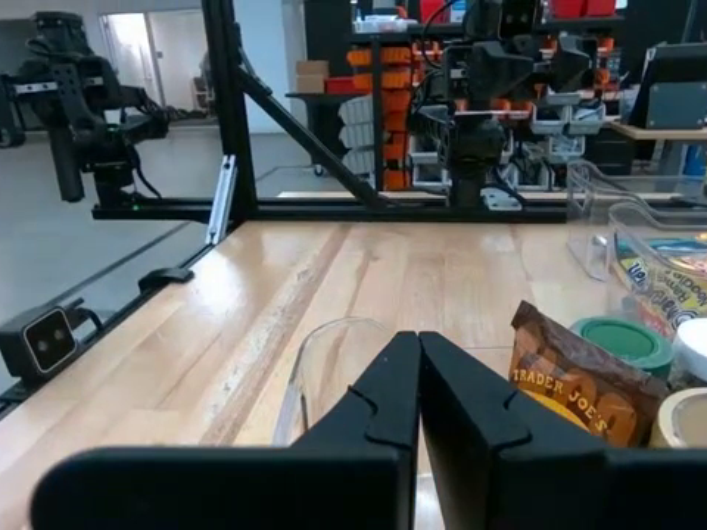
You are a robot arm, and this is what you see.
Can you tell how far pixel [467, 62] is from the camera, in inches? 21.0 inches
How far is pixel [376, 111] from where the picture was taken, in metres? 2.673 metres
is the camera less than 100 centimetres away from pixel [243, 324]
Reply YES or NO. YES
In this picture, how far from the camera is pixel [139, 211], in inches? 33.2 inches
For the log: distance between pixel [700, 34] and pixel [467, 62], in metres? 3.570 metres
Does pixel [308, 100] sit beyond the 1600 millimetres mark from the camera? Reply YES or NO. YES
